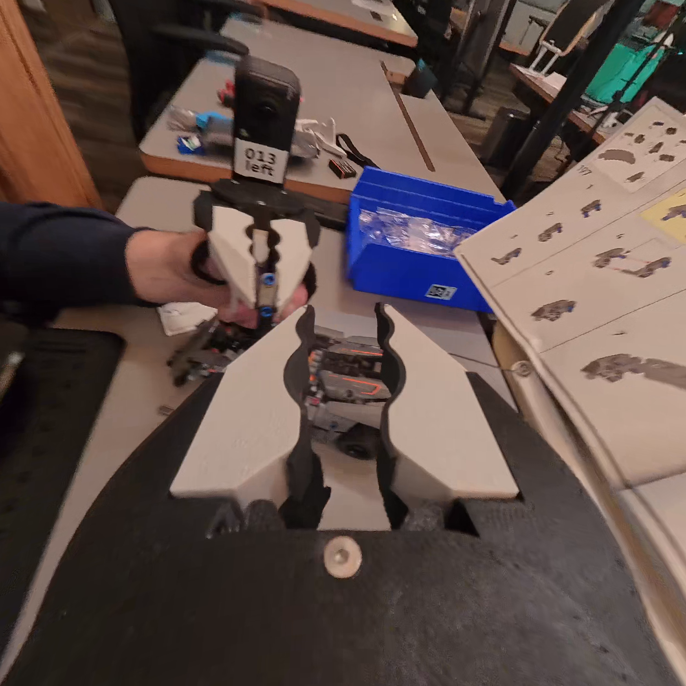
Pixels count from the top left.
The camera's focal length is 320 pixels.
A string stretched from the point at 15,623 to the point at 104,65 would measure 354.5 cm.
The distance between the camera and the point at 496,531 comes out to 5.7 cm.
With the point at 15,623 set to zero depth, the point at 546,35 sits at 199.1 cm.
